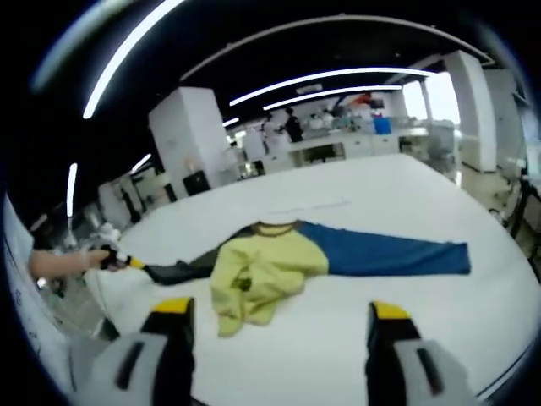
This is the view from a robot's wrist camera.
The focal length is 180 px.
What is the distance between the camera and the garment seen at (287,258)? ~32.9 centimeters
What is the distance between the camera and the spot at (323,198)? ~61.2 centimeters
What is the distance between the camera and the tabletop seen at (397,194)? ~48.2 centimeters
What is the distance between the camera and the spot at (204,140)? ~265.9 centimeters
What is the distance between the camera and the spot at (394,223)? ~37.1 centimeters
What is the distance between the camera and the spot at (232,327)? ~25.3 centimeters
